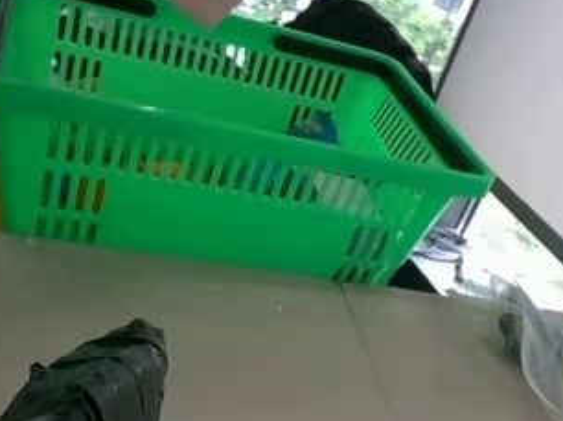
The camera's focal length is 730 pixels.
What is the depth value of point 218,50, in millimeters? It's about 778 mm away.
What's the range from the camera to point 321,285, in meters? 0.595 m or so.
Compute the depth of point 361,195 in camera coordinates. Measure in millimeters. Its depth is about 566 mm.
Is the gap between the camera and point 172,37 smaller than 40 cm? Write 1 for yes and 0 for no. 0
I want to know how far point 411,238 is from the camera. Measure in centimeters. About 60.9 cm from the camera.
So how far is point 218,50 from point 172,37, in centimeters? About 4.9 cm apart.
